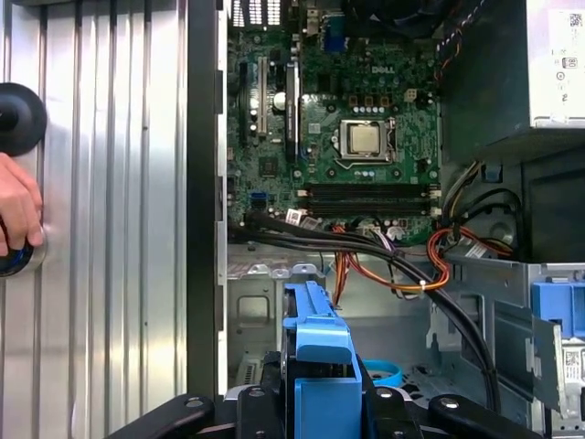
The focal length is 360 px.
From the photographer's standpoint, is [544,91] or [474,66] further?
[474,66]

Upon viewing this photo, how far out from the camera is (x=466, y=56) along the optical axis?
36.9 centimetres

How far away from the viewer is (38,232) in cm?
39.0

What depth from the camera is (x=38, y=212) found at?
1.331 ft

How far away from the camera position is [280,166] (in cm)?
40.9

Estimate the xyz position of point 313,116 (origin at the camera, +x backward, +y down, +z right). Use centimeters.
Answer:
(-41.4, -12.3, 2.4)

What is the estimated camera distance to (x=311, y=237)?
33.9cm

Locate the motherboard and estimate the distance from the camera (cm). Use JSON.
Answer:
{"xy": [347, 118], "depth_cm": 41.4}

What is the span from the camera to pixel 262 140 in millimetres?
407

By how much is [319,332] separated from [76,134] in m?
0.422

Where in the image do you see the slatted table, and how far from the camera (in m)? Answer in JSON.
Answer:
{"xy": [111, 228], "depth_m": 0.415}

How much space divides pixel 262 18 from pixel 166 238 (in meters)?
0.266

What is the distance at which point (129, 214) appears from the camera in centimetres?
41.6

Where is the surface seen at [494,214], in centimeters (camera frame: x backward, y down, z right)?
(-43.0, -1.1, 24.1)

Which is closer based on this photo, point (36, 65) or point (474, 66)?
point (474, 66)

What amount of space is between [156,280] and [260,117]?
0.717 feet

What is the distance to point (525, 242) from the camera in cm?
42.0

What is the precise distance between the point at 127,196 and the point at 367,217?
27.7cm

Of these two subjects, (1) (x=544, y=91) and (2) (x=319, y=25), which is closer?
(1) (x=544, y=91)
